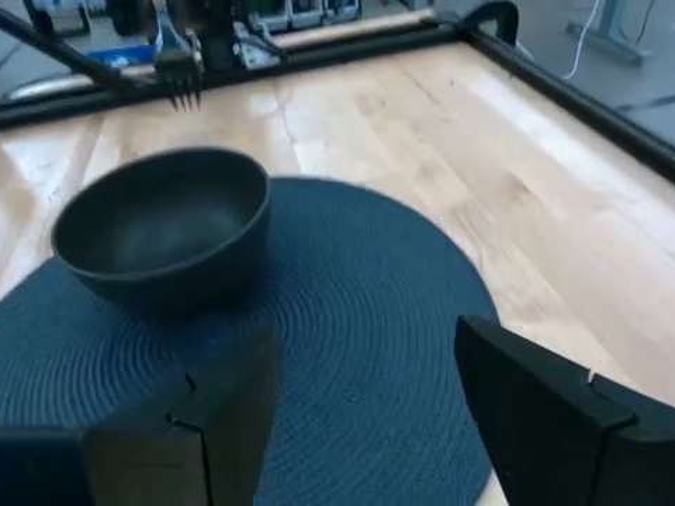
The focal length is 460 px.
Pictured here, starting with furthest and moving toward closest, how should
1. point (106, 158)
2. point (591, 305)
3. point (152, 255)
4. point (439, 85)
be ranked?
point (439, 85)
point (106, 158)
point (152, 255)
point (591, 305)

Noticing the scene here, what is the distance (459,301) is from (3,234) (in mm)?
431

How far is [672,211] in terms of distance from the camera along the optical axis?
0.369 meters

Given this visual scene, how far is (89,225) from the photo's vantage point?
0.327m

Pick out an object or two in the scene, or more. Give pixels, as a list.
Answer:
- tines (182, 86)

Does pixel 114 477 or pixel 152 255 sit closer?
pixel 114 477

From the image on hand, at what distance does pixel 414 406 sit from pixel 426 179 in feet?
0.791

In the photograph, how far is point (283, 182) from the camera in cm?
44.8

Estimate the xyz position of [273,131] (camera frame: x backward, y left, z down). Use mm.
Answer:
(-539, 76, -144)

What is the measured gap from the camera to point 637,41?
280.6 centimetres

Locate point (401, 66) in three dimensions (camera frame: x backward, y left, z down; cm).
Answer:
(-65.4, -9.1, -26.6)

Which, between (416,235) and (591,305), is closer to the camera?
(591,305)

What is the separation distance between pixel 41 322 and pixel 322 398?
0.229m

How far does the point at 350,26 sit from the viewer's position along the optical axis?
2.528 ft

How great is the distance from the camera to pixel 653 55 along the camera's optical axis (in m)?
2.665

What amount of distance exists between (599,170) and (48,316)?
48.5 cm

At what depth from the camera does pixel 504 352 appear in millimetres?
83

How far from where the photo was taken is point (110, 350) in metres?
0.310
